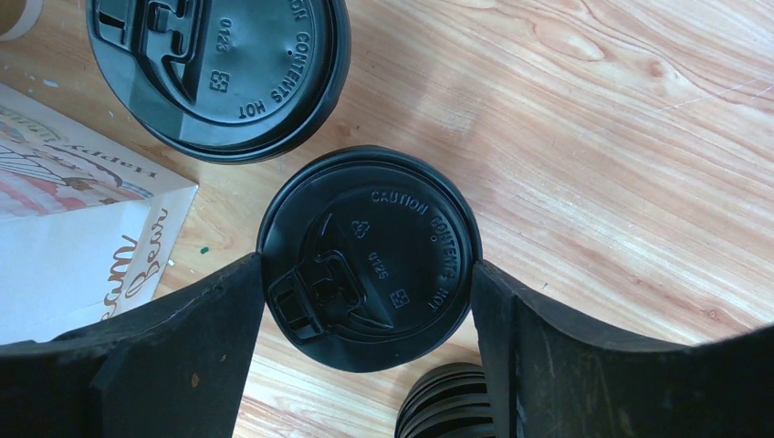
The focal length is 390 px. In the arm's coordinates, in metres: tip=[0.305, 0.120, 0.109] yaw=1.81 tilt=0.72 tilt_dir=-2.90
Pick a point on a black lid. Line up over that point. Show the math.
Black lid: pixel (369, 239)
Going straight down, the gripper lands at: (367, 264)
Error right in the image ≈ 0.002 m
Error up in the image ≈ 0.011 m
Image right, in the arm's axes = (cos(yaw), sin(yaw)) = (cos(1.81), sin(1.81)) = (-0.237, 0.972)
Image up, in the arm's axes = (-sin(yaw), cos(yaw)) = (-0.972, -0.237)
Move = error right × image right + error up × image up = 0.002 × (-0.237, 0.972) + 0.011 × (-0.972, -0.237) = (-0.011, -0.001) m
New position = tip + move = (0.305, 0.120) + (-0.011, -0.001) = (0.294, 0.119) m
Distance to move = √((-0.011)² + (-0.001)²) = 0.011 m
Lined up before the move (within 0.02 m)? 0.011 < 0.02, so yes
